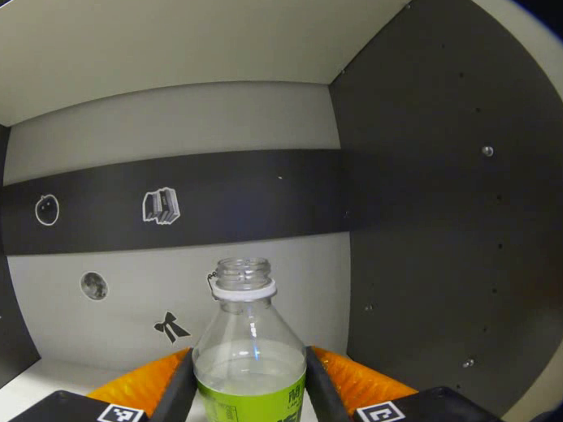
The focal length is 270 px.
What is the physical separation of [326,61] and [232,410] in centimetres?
38.2

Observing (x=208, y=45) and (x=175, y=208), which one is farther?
(x=175, y=208)

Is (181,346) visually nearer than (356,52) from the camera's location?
No

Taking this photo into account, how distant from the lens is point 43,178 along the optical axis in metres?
0.244

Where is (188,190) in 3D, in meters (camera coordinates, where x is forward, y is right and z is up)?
(0.292, -0.110, 0.029)

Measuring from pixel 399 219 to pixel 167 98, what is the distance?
31.8 centimetres

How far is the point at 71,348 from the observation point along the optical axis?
0.788 feet

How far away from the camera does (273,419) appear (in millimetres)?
96

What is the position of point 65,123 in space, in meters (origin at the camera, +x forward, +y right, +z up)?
(0.254, -0.298, 0.151)

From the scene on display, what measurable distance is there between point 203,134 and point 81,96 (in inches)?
7.61

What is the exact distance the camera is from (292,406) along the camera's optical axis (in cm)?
10.4

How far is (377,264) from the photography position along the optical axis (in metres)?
0.260

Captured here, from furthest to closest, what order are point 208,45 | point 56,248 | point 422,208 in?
point 56,248
point 208,45
point 422,208

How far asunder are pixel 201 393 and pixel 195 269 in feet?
0.665

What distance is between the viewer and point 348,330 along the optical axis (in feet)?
1.051

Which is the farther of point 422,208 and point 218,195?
point 218,195

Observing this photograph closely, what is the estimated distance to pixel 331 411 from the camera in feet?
0.237

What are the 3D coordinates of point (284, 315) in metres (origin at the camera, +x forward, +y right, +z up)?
(0.311, 0.007, -0.152)

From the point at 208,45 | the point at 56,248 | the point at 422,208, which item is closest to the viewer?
the point at 422,208

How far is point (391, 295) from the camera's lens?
0.763ft

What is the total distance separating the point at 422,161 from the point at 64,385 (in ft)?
1.734

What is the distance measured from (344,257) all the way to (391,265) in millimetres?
97

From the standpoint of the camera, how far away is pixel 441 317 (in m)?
0.160
